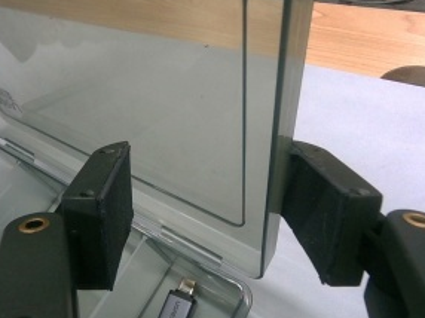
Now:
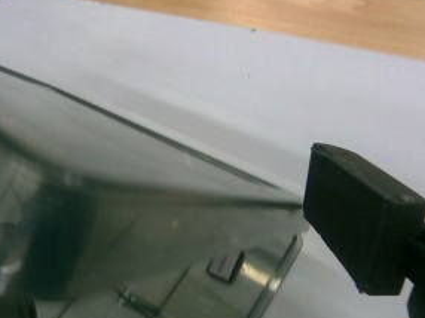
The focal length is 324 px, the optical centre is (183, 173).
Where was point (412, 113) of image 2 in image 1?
[368, 135]
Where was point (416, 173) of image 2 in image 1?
hidden
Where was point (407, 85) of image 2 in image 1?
[363, 104]
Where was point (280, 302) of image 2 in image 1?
out of view
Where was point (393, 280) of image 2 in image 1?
on the gripper
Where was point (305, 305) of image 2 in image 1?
out of view
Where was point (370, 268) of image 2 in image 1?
on the gripper
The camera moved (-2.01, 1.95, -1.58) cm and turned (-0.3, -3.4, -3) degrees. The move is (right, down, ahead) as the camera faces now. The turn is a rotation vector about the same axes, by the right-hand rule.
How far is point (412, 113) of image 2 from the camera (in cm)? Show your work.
In image 1: (368, 135)
Lens distortion: small
With the camera's turn undone = (368, 135) rotated by (0.3, 3.4, 3) degrees = (396, 142)
Disparity in y = 142 - 113 = 29 px
Pixels from centre = 142 - 173 = -31 px
Depth = (focal length · move down - pixels from centre · move ahead) / disparity = (324 · 1.95 - (-31) · (-1.58)) / 29 = (631.8 - 48.98) / 29 = 582.82 / 29 = 20.1 cm
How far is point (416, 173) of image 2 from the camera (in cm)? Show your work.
In image 1: hidden, so can't triangulate
Depth ≈ 17.6 cm
